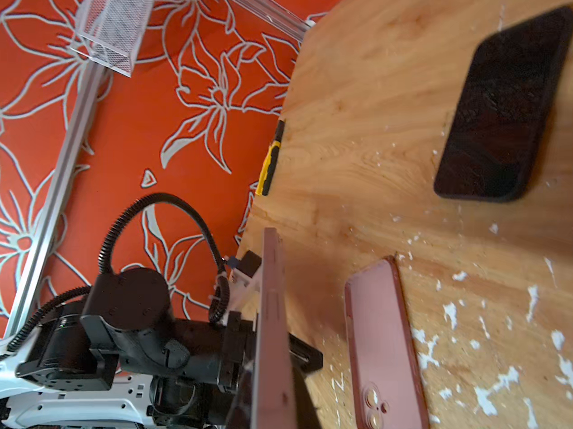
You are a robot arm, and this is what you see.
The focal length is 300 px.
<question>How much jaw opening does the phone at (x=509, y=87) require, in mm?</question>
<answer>79</answer>
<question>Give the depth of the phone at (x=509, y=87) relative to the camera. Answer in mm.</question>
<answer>256</answer>
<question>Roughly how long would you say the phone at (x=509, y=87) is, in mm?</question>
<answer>151</answer>
